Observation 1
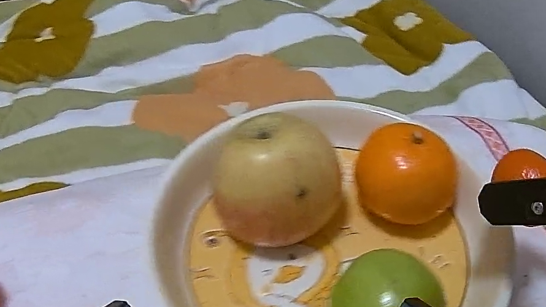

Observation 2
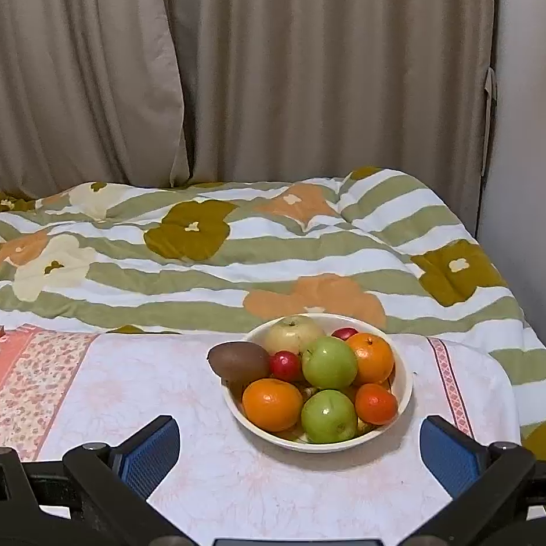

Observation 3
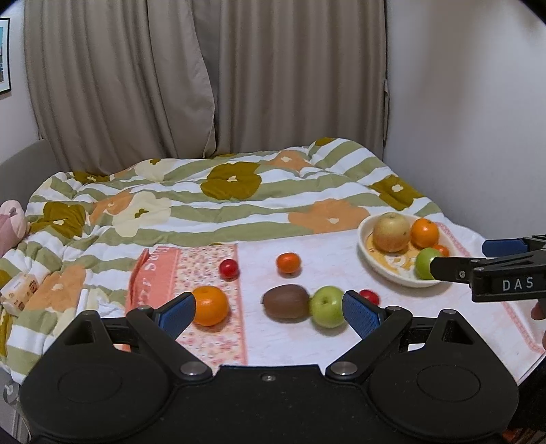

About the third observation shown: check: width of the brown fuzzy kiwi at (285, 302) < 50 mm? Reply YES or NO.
NO
